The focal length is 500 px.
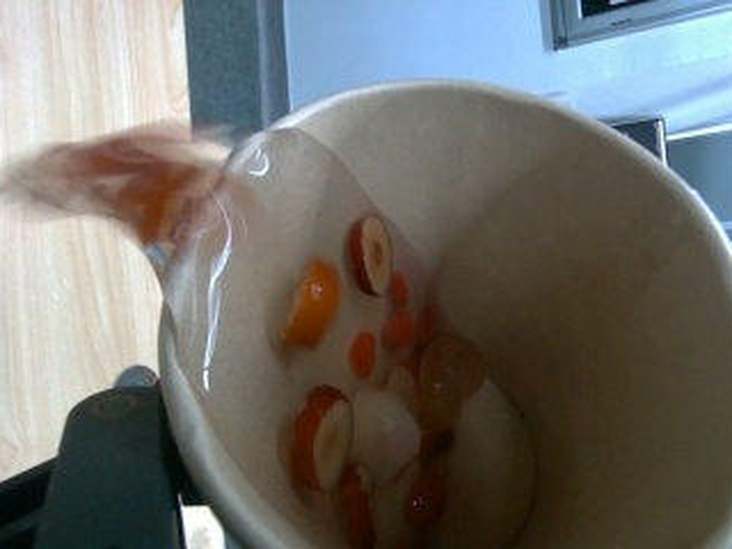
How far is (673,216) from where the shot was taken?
77 mm

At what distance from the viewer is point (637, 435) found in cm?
8.0

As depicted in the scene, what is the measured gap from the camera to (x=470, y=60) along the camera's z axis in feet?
4.543

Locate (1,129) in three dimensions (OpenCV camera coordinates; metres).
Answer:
(-0.237, -0.095, 0.330)

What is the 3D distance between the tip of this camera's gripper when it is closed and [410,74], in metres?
1.480

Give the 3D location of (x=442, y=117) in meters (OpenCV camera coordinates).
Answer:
(0.015, -0.030, 0.094)

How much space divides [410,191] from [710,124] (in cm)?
197.1

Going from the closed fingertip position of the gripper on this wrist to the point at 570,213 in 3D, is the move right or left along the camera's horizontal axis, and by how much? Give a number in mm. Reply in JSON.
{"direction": "right", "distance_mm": 26}

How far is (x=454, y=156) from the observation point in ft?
0.329

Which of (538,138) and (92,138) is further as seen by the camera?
(92,138)

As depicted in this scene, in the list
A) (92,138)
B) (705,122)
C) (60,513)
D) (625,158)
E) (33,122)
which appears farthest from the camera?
(705,122)

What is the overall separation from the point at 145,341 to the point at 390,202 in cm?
37.1

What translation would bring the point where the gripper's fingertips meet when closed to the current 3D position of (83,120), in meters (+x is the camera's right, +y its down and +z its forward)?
(-0.227, -0.124, 0.272)

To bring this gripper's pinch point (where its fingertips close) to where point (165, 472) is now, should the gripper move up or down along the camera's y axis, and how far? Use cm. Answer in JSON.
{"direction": "down", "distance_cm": 1.7}

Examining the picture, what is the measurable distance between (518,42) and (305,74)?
0.669 metres

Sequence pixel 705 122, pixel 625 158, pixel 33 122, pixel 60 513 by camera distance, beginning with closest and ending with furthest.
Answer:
pixel 60 513 < pixel 625 158 < pixel 33 122 < pixel 705 122

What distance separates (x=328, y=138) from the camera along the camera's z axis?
90 millimetres

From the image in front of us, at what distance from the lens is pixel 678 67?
1206 millimetres

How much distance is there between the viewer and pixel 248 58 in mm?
1568

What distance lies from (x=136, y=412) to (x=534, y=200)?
7.9 centimetres

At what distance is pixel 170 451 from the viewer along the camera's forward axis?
6.5 cm

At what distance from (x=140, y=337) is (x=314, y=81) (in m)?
1.356

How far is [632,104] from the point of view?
1.416 metres

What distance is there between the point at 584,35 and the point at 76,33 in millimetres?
1255

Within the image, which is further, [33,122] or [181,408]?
[33,122]

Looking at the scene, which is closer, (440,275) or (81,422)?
(81,422)

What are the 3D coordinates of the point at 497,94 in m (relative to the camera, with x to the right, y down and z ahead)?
(0.024, -0.033, 0.090)
